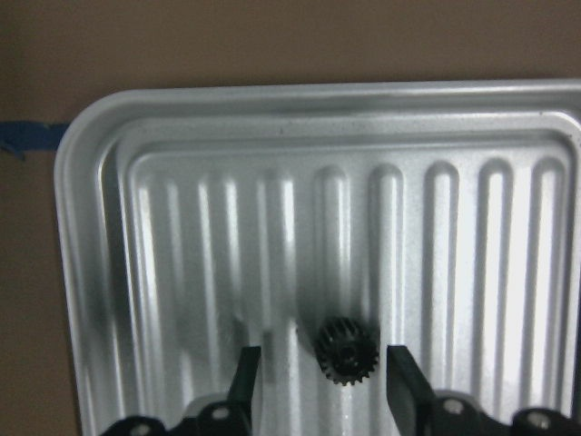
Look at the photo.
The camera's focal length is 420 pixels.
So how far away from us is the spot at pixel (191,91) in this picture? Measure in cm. Close to 13.3 cm.
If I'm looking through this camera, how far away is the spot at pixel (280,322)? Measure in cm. 15.7 cm or so.
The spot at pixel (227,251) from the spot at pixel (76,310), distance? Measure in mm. I'd say 55 mm.
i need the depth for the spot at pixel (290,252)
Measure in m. Roughly 0.153 m from the viewpoint.
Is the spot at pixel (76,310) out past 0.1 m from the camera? Yes
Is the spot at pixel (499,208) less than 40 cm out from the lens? Yes
